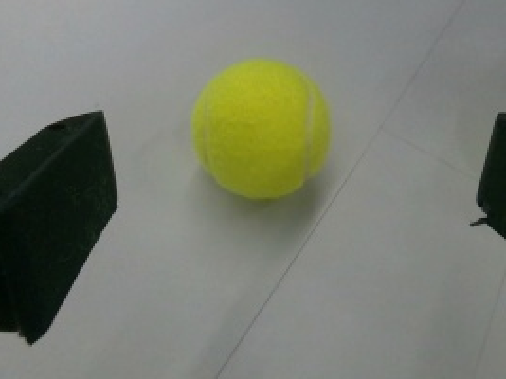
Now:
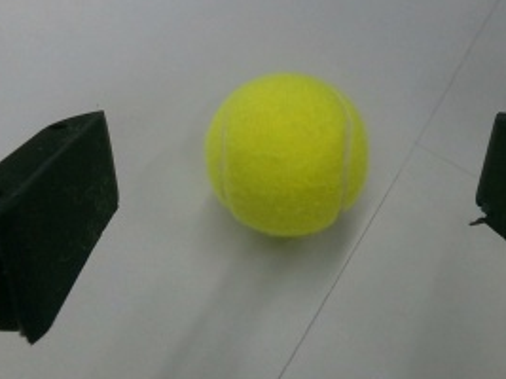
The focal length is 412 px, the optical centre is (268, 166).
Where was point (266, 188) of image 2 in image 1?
[241, 150]
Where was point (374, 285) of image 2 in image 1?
[339, 243]
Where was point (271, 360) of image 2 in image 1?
[248, 303]
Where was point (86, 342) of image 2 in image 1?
[87, 287]
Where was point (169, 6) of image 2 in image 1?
[163, 14]
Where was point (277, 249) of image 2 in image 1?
[255, 214]
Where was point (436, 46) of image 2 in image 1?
[401, 47]
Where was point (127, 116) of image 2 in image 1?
[125, 105]
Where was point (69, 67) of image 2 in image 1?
[73, 64]
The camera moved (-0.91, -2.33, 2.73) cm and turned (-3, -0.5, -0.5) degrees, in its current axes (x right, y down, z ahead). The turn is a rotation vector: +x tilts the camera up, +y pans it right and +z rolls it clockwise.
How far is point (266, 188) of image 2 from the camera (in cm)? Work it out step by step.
Match in image 1: (241, 150)
Lens distortion: small
With the camera's turn undone = (241, 150) rotated by (3, 0.5, 0.5) degrees = (245, 128)
Shift in y = 128 − 188 = -60 px
Pixels from centre = 128 − 166 = -38 px
Depth = (focal length × move down − pixels from centre × move ahead) ÷ shift = (412 × (-2.33) − (-38) × 2.73) ÷ (-60) = (-959.96 − (-103.74)) ÷ (-60) = -856.22 ÷ (-60) = 14.3 cm
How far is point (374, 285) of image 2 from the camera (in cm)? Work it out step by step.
Match in image 1: (339, 243)
Lens distortion: small
With the camera's turn undone = (339, 243) rotated by (3, 0.5, 0.5) degrees = (342, 222)
Shift in y = 222 − 285 = -63 px
Pixels from centre = 222 − 166 = 56 px
Depth = (focal length × move down − pixels from centre × move ahead) ÷ shift = (412 × (-2.33) − 56 × 2.73) ÷ (-63) = (-959.96 − 152.88) ÷ (-63) = -1112.84 ÷ (-63) = 17.7 cm
